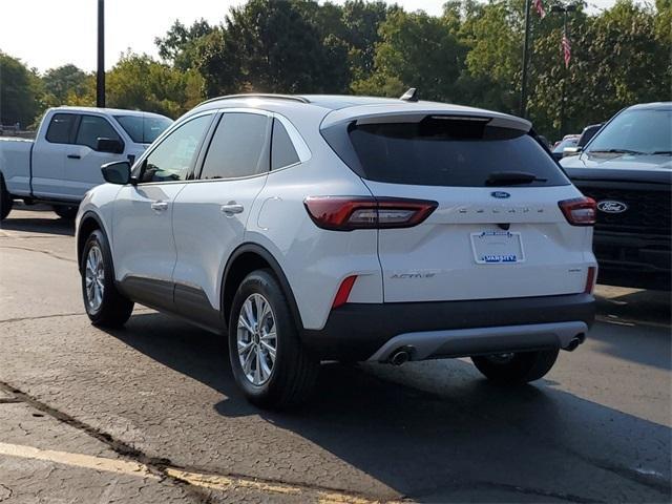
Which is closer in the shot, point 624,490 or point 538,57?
point 624,490

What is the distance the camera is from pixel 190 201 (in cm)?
596

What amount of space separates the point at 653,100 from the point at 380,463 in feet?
154

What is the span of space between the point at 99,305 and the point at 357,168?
335cm

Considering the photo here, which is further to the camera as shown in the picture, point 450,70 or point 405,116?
point 450,70

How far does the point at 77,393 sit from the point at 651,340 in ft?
15.1

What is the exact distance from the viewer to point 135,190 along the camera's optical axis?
684 cm

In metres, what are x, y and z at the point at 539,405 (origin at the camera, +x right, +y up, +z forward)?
(1.23, -0.93, 5.54)

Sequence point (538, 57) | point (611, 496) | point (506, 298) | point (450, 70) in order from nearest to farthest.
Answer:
point (611, 496) < point (506, 298) < point (538, 57) < point (450, 70)

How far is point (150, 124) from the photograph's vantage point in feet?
51.5

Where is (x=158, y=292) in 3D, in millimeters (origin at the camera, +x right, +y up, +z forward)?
(-1237, -281, 6379)

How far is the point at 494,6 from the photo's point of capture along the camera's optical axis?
239ft

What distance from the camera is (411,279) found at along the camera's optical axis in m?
4.64

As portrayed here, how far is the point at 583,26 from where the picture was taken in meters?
49.4

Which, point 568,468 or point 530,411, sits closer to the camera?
point 568,468

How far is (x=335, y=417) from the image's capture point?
5160 mm

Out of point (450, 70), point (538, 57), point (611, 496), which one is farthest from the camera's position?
point (450, 70)

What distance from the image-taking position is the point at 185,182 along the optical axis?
6172mm

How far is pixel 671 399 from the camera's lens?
19.0 ft

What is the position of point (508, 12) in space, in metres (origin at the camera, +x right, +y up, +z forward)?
(13.25, 18.40, 70.38)

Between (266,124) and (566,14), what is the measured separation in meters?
44.3

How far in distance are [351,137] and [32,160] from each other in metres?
12.1

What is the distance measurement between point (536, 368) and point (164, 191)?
278 cm
